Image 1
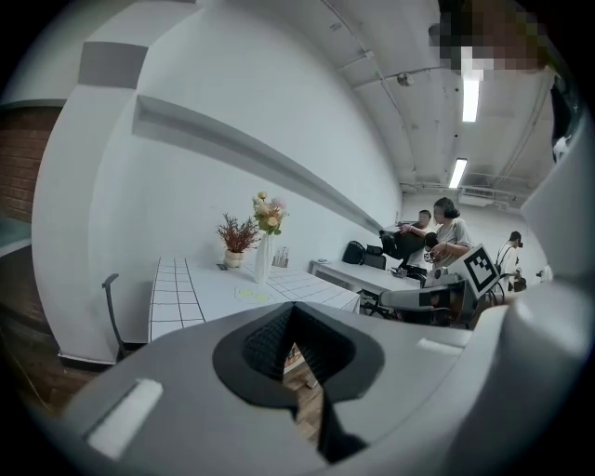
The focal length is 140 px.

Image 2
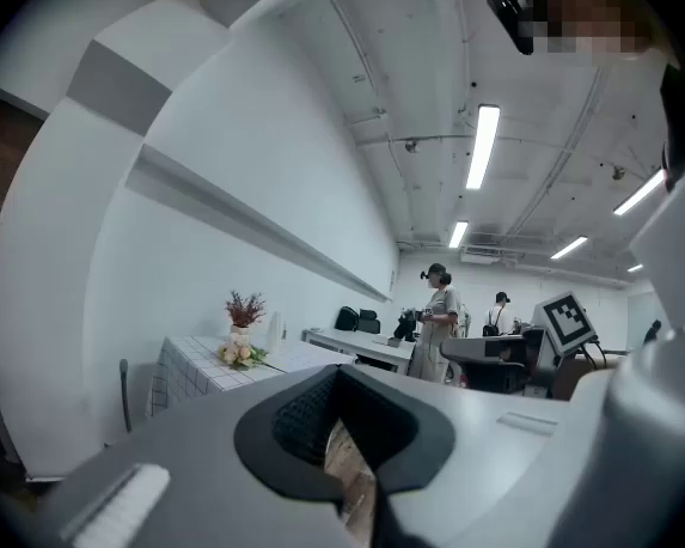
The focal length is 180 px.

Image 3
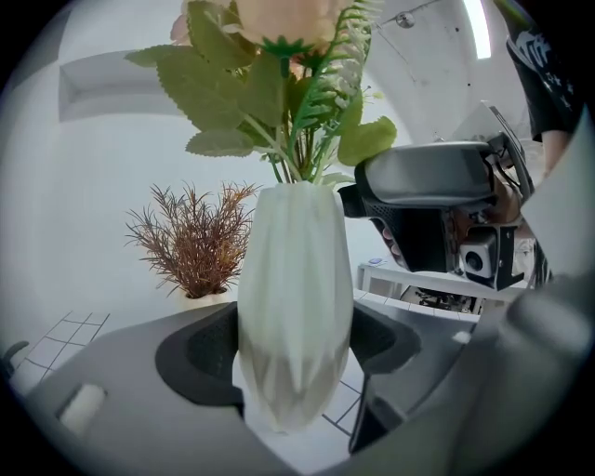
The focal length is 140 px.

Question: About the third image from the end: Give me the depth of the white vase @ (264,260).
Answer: About 55.4 cm.

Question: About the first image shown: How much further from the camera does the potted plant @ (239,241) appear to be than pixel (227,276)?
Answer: About 11.9 cm.

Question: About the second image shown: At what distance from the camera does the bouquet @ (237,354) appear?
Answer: About 55.6 cm.

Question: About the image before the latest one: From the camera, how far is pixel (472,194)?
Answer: About 280.9 cm.

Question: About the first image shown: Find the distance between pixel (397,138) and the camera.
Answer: About 199.0 cm.

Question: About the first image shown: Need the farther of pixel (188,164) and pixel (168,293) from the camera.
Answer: Pixel (188,164).

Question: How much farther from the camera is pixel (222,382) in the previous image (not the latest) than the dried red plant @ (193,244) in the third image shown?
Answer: 23.5 cm.

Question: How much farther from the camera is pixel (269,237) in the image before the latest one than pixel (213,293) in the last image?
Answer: 103.7 cm.

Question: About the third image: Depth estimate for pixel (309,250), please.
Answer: About 6.0 cm.

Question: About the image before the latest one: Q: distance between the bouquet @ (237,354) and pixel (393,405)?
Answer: About 67.4 cm.

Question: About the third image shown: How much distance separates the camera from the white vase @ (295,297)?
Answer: About 5.8 cm.

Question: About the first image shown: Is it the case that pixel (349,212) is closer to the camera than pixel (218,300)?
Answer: No.

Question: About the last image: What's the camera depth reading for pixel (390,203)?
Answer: About 6.2 cm.

